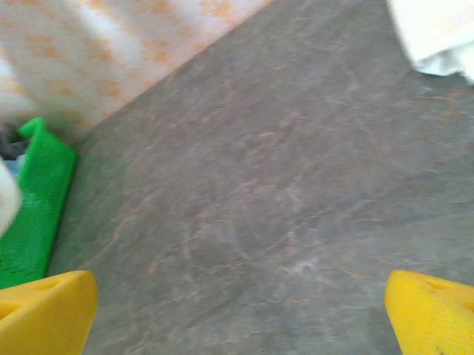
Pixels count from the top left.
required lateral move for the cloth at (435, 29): Right
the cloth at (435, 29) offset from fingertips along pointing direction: 181 mm
